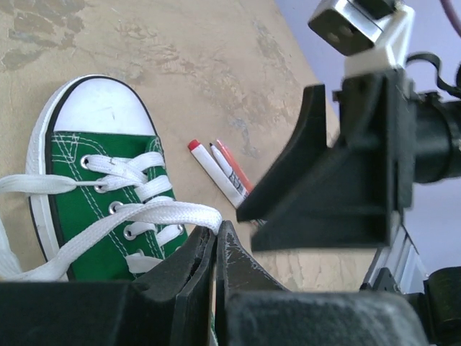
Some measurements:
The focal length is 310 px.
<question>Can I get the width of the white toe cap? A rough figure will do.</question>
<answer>56 millimeters</answer>
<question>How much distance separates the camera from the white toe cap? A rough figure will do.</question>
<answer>207 millimeters</answer>
